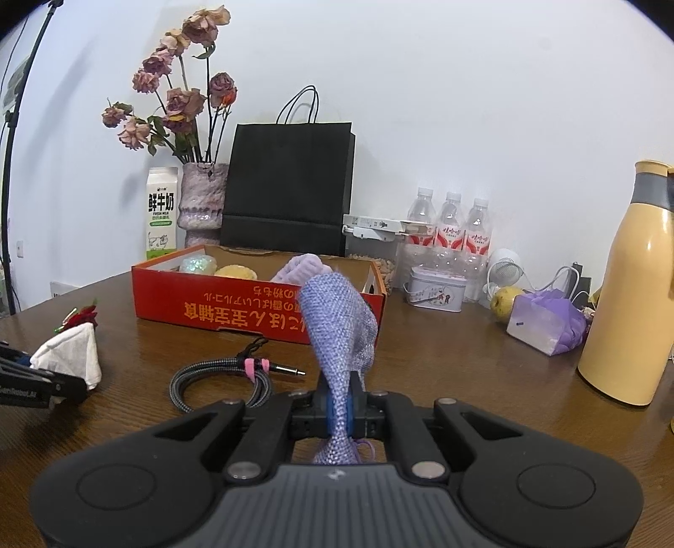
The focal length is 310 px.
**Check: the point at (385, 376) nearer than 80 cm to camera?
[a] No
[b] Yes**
b

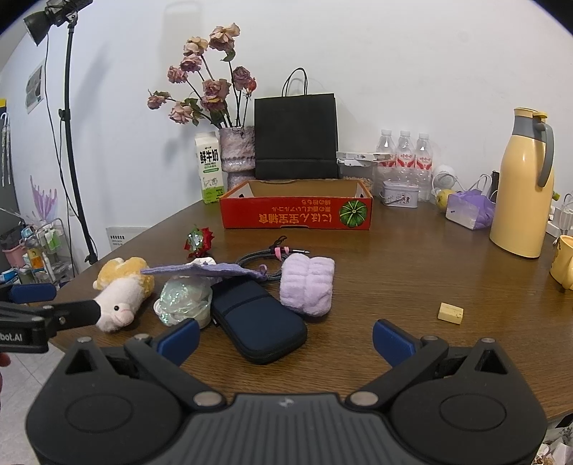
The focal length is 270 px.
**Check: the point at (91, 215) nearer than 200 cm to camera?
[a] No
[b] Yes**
b

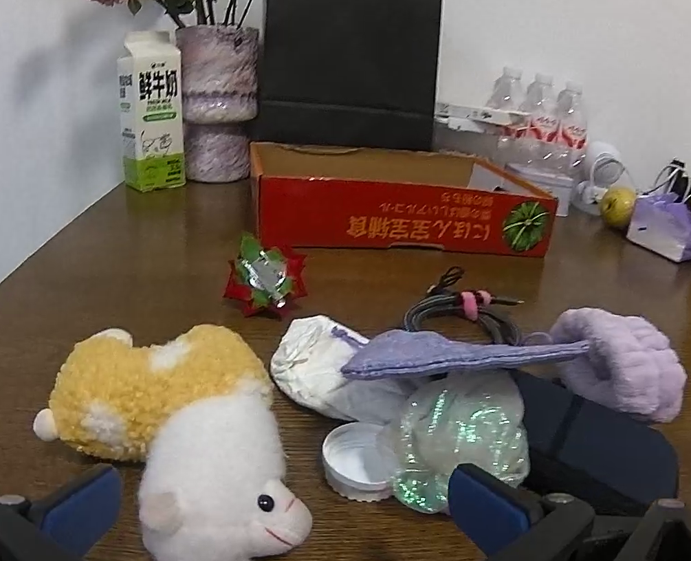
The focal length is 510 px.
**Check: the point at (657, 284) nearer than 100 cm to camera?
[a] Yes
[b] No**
a

